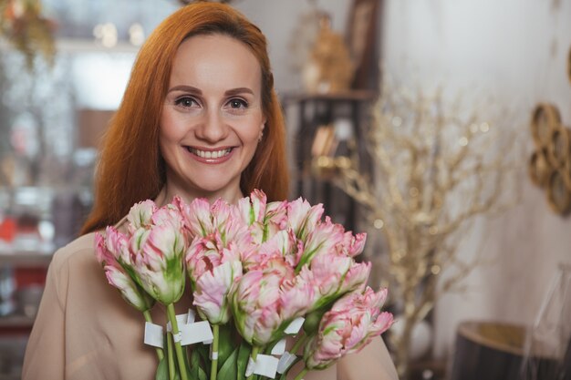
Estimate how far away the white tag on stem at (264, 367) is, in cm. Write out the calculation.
Endpoints: (247, 365), (277, 365)
Real size ≈ 3.6 cm
Size in the image = 277 - 247 = 30 px
Focal length ≈ 800 px
Distance = focal length * real size / size in the image = 800 * 3.6 / 30 = 96.0 cm
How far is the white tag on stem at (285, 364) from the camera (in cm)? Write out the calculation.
Endpoints: (293, 353), (277, 372)
Real size ≈ 3.1 cm
Size in the image = sqrt((293 - 277)^2 + (372 - 353)^2) = 25 px
Distance = focal length * real size / size in the image = 800 * 3.1 / 25 = 99.2 cm
